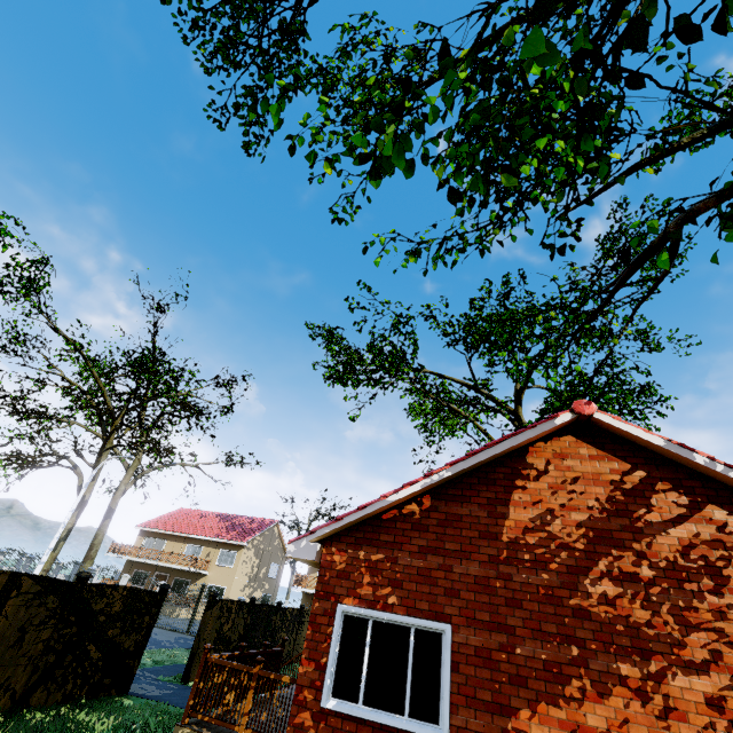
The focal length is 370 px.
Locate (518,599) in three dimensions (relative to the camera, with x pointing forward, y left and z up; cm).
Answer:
(610, -253, -388)

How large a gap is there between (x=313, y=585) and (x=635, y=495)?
32.7 metres

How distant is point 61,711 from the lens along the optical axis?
7.96 meters

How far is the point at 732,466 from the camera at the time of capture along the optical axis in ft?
20.4

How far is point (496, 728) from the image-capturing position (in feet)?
17.4

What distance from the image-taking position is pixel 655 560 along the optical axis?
19.6 feet

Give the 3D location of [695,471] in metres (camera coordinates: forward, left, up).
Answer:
(6.55, -5.89, -1.87)

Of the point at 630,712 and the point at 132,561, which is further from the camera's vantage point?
the point at 132,561

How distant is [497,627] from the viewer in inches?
235

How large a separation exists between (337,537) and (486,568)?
2837 millimetres

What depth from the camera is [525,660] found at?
5656 mm

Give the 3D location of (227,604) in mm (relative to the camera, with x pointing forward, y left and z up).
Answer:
(14141, 5369, -9169)

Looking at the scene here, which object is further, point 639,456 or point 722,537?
point 639,456

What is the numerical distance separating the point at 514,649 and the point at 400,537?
242 centimetres

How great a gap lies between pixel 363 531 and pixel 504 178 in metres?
6.86

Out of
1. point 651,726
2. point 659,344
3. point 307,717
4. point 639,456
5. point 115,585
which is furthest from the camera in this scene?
point 659,344

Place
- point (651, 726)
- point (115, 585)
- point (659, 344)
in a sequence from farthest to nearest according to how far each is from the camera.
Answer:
point (659, 344), point (115, 585), point (651, 726)

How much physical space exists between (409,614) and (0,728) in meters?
7.68

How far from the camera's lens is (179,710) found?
360 inches

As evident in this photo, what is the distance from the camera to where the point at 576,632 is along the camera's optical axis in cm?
570

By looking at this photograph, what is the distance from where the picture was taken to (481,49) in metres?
11.5

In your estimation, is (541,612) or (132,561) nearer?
(541,612)

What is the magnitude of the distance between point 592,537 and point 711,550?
169 centimetres
